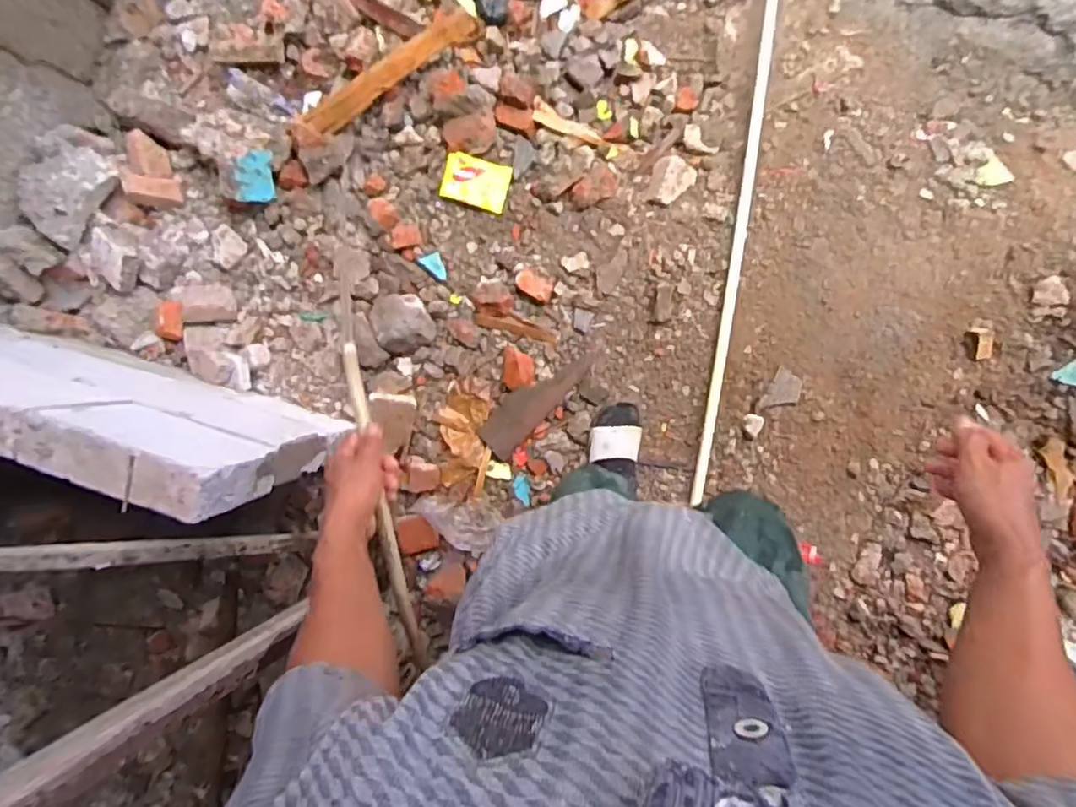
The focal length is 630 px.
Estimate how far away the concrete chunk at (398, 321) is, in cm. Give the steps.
Edges: (371, 324), (435, 325)
True span ≈ 14.0 cm
Span in the image = √((435 − 371)² + (325 − 324)²) = 64 px
Distance from the camera = focal length × true span ÷ span in the image = 630 × 14.0 ÷ 64 = 137.8 cm
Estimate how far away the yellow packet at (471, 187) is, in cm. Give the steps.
Edges: (442, 173), (507, 192)
True span ≈ 14.6 cm
Span in the image = √((507 − 442)² + (192 − 173)²) = 68 px
Distance from the camera = focal length × true span ÷ span in the image = 630 × 14.6 ÷ 68 = 135.3 cm
